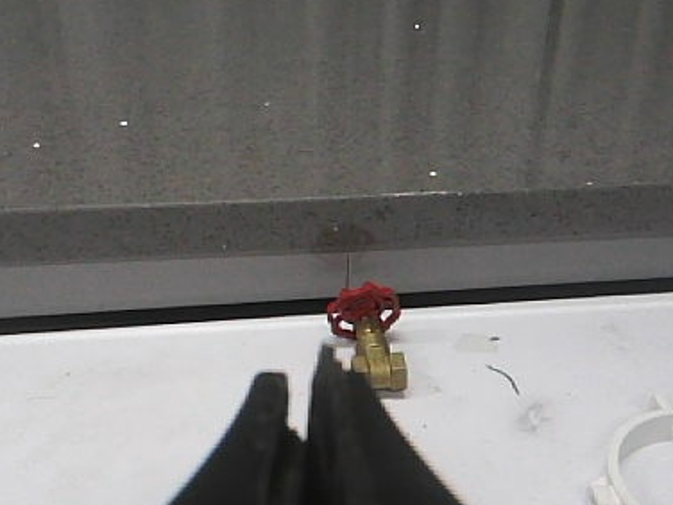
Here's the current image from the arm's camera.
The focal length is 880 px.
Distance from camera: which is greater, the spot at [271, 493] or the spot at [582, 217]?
The spot at [582, 217]
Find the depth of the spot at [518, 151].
Around 67.3 centimeters
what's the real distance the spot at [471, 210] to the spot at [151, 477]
Around 28.0 centimeters
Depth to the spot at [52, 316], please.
Around 62.6 centimeters
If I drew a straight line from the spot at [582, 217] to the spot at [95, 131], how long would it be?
Around 37.9 centimeters
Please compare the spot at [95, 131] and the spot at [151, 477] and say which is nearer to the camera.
The spot at [151, 477]
